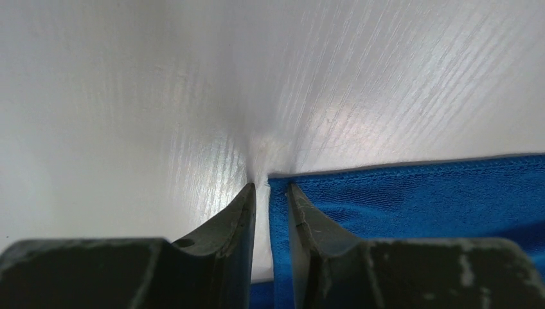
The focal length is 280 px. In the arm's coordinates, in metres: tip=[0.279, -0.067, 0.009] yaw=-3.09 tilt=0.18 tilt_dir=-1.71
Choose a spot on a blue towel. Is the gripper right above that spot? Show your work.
Blue towel: pixel (472, 199)
Spot straight below the gripper: (270, 187)
Error right in the picture ≈ 0.116 m
Error up in the picture ≈ -0.011 m
Picture right, in the arm's axes = (cos(yaw), sin(yaw)) = (cos(-3.09), sin(-3.09)) = (-0.999, -0.052)
Picture up, in the arm's axes = (-sin(yaw), cos(yaw)) = (0.052, -0.999)
Move = error right · picture right + error up · picture up = 0.116 · (-0.999, -0.052) + (-0.011) · (0.052, -0.999) = (-0.116, 0.005) m
New position = tip + move = (0.279, -0.067) + (-0.116, 0.005) = (0.163, -0.062) m
Distance to move = √((-0.116)² + 0.005²) = 0.116 m
Lined up (within 0.02 m)? 0.116 ≥ 0.02, so no
